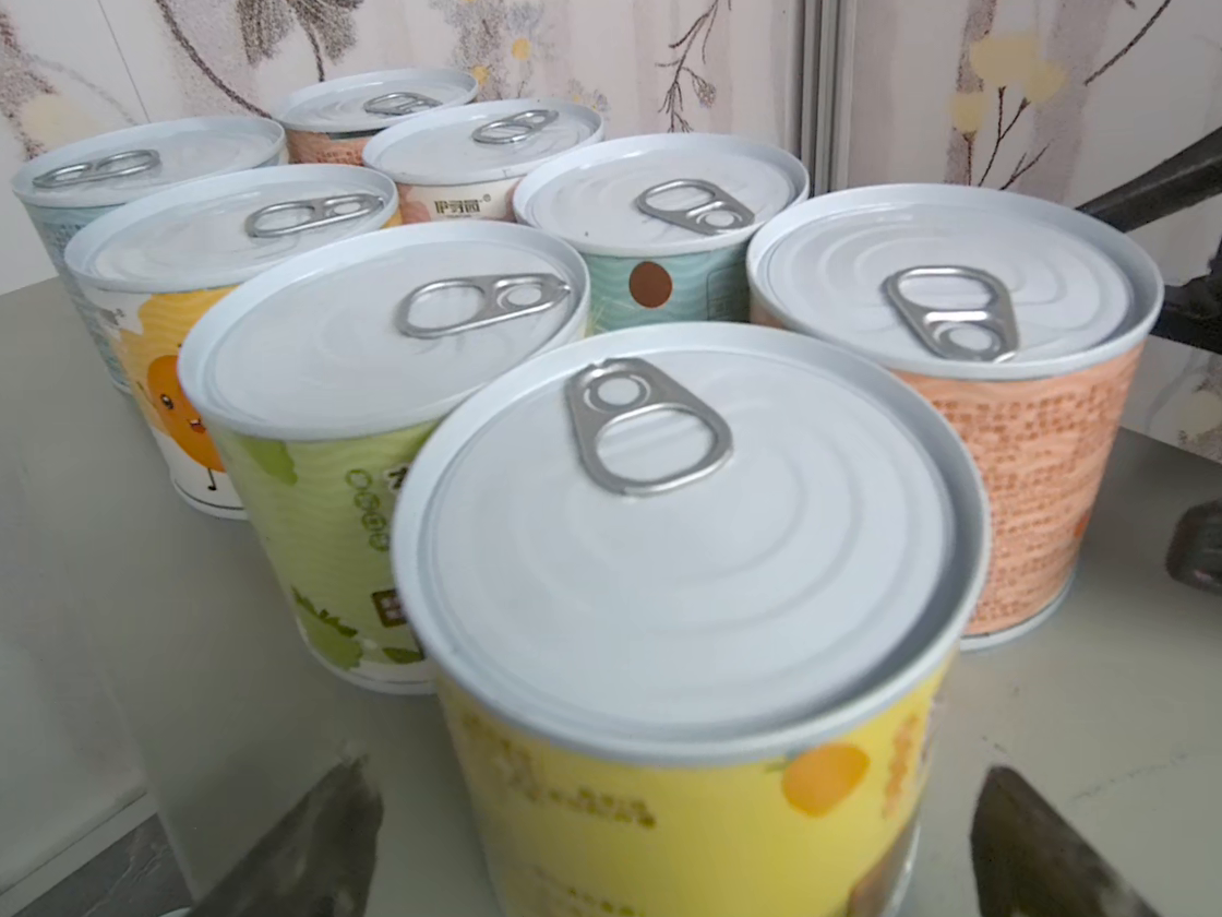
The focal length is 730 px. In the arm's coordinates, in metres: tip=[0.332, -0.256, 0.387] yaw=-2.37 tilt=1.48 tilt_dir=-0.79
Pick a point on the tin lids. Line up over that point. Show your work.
Tin lids: at (687, 521)
Going straight down, the gripper lands at: (663, 795)
Error right in the image ≈ 0.005 m
Error up in the image ≈ 0.016 m
Image right, in the arm's axes = (cos(yaw), sin(yaw)) = (cos(-2.37), sin(-2.37)) = (-0.717, -0.697)
Image up, in the arm's axes = (-sin(yaw), cos(yaw)) = (0.697, -0.717)
Move = error right × image right + error up × image up = 0.005 × (-0.717, -0.697) + 0.016 × (0.697, -0.717) = (0.008, -0.015) m
Goal = tip + move = (0.332, -0.256) + (0.008, -0.015) = (0.340, -0.271) m
Distance to move = √(0.008² + (-0.015)²) = 0.017 m
Lined up to begin with (within 0.02 m)? 0.017 < 0.02, so yes
